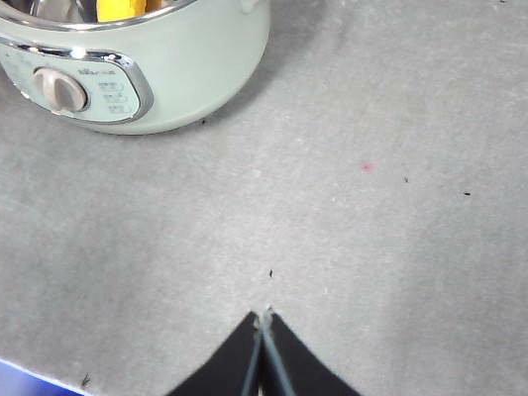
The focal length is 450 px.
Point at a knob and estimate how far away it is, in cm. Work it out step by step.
Pixel: (63, 93)
Endpoints: (45, 67), (75, 111)
Span in the image = √((75 - 45)² + (111 - 67)²) = 53 px
Physical span ≈ 3.9 cm
Depth = focal length × physical span / span in the image = 450 × 3.9 / 53 = 33.1 cm
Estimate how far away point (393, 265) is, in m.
0.368
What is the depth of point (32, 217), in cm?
39.3
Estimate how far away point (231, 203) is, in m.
0.394
